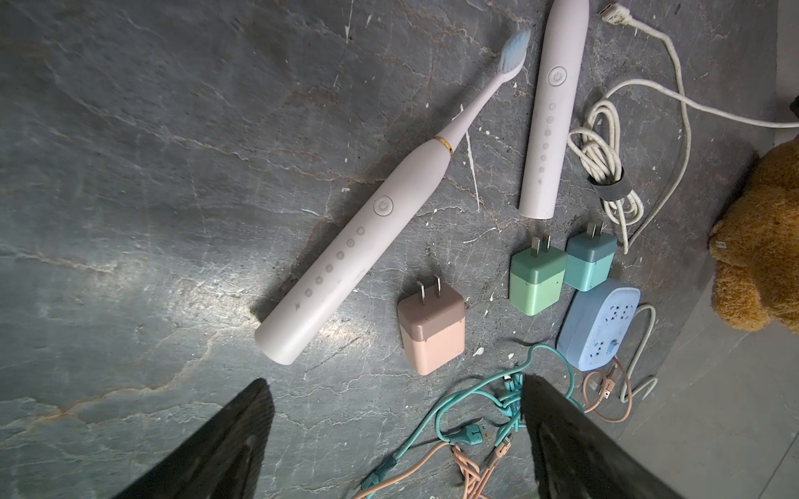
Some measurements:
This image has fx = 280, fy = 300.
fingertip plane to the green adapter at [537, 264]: 13 cm
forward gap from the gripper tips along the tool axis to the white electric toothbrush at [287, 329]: 4 cm
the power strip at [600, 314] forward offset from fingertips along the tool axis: 16 cm
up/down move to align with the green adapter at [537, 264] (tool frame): 3 cm down
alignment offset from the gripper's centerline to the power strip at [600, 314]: 21 cm to the right, then 11 cm down
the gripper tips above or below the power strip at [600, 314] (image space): below
